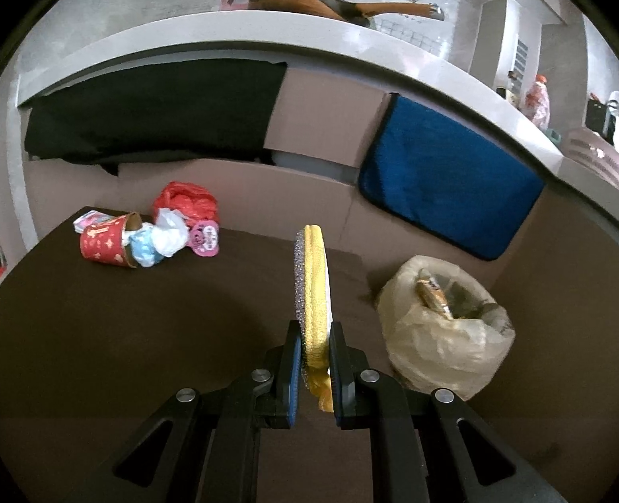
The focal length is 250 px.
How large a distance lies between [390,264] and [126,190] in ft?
1.723

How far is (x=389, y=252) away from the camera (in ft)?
1.397

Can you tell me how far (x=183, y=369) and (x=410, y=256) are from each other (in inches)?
15.88

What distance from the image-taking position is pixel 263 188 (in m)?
0.369

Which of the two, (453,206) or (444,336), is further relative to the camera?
(453,206)

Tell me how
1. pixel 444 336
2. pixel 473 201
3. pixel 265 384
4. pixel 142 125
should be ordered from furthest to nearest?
1. pixel 473 201
2. pixel 142 125
3. pixel 444 336
4. pixel 265 384

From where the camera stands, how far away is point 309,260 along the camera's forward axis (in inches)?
4.67

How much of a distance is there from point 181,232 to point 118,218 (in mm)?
92

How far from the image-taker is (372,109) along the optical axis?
297 mm

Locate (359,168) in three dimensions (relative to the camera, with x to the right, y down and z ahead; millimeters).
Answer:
(74, -127, 350)

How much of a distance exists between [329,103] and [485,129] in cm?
26.7

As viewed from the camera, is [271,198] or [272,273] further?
[271,198]

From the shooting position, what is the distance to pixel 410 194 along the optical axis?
0.357 m

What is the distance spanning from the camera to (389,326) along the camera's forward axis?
31.5 cm

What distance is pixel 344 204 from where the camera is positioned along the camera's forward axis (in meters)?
0.382

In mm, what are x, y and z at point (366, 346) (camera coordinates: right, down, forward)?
(64, 107, 258)

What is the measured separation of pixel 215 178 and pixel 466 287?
49.3cm

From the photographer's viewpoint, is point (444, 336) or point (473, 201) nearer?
point (444, 336)

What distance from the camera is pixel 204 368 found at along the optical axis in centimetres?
19.0

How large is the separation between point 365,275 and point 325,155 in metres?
0.195

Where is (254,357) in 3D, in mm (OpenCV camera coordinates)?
(-53, 101, 216)

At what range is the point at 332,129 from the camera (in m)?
0.319

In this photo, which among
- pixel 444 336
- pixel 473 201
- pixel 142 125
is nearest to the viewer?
pixel 444 336
